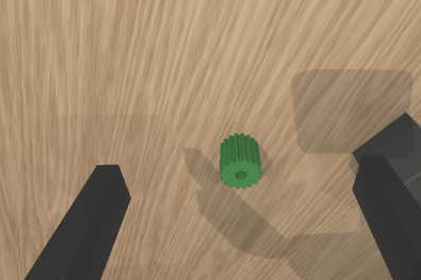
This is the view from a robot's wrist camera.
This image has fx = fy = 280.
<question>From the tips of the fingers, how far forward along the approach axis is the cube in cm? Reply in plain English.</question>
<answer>Close to 2.1cm.</answer>
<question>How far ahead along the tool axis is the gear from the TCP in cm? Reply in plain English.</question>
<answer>Roughly 3.2cm.</answer>
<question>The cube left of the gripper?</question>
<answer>No.</answer>
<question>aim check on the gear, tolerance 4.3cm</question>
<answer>Yes.</answer>
